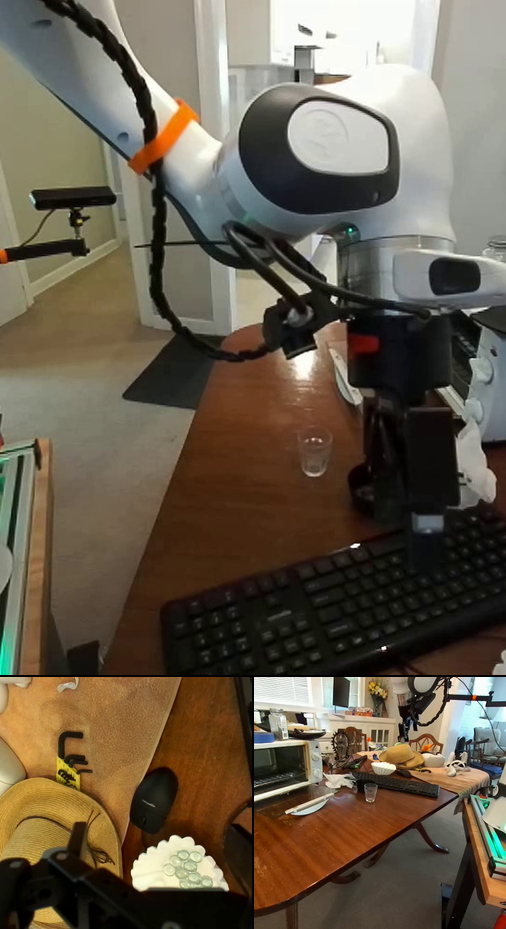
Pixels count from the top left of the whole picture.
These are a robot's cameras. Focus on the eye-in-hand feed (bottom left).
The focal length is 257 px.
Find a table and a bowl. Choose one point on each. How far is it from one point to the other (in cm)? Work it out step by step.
Table: at (205, 764), depth ≈ 35.2 cm
Bowl: at (149, 867), depth ≈ 41.5 cm
Difference across the image ≈ 17.0 cm
Depth difference = 41.5 - 35.2 = 6.3 cm
Total distance = √(difference across the image² + depth difference²) = √(17.0² + 6.3²) = 18.1 cm
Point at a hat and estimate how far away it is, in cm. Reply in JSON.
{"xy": [38, 837], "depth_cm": 41.8}
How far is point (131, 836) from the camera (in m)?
0.45
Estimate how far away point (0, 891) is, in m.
0.09
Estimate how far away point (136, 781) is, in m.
0.41
